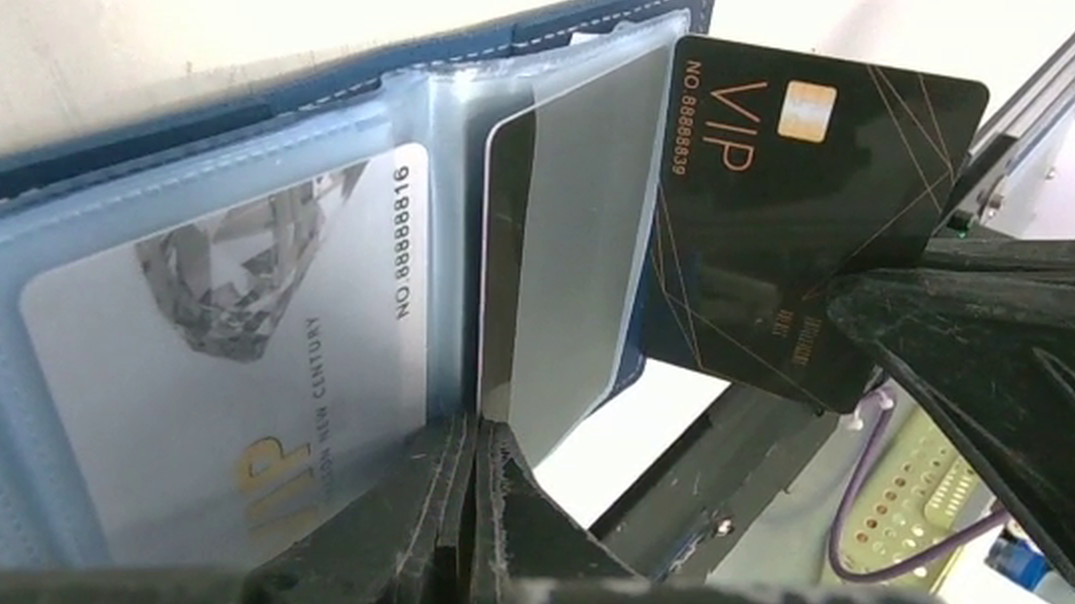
> From the camera's view, would pushing the black card @ (809, 167) on its right side make it slide toward the wallet?
yes
> After a quarter turn to the left, which edge would the black card @ (809, 167) be closer to, the bottom or top?
top
> If a photographer sorted just the black card @ (809, 167) and the wallet into near and far layers, would the wallet go in the foreground or the background?
the foreground
> If every pixel's y were replaced by height minus y, which side would the wallet land on, right or left?
left
